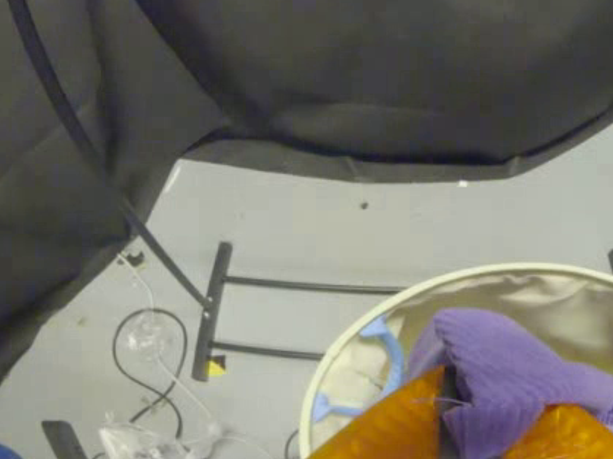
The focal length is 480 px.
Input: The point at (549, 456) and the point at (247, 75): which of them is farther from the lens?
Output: The point at (247, 75).
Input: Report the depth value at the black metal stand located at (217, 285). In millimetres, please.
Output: About 1063 millimetres.
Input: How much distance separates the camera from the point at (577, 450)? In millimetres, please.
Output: About 95 millimetres.
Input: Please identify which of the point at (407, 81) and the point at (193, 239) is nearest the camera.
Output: The point at (407, 81).
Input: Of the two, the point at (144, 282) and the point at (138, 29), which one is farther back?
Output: The point at (144, 282).
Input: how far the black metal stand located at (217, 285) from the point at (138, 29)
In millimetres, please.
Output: About 668 millimetres.
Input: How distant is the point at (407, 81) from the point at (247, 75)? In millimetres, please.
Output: About 375 millimetres.
